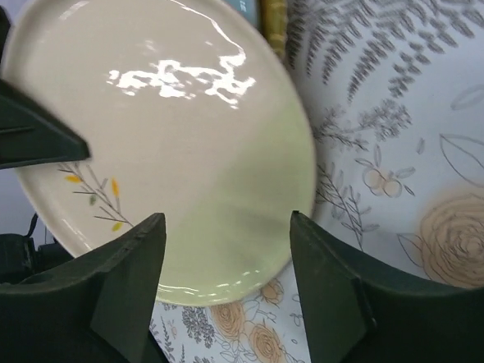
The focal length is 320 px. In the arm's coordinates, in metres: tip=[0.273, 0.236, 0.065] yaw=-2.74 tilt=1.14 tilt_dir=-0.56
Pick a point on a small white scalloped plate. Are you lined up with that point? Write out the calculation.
Small white scalloped plate: at (184, 105)
Spot straight below the gripper: (283, 213)
Offset right in the picture ≈ -0.039 m
Offset up in the picture ≈ 0.058 m
Picture right, in the arm's axes = (cos(yaw), sin(yaw)) = (cos(-2.74), sin(-2.74)) = (-0.920, -0.391)
Picture up, in the arm's axes = (-sin(yaw), cos(yaw)) = (0.391, -0.920)
Move = offset right × picture right + offset up × picture up = -0.039 × (-0.920, -0.391) + 0.058 × (0.391, -0.920) = (0.059, -0.038) m
New position = tip + move = (0.273, 0.236) + (0.059, -0.038) = (0.332, 0.198) m
Length of the move = √(0.059² + (-0.038)²) = 0.070 m
Lined up (within 0.02 m)? 0.070 ≥ 0.02, so no
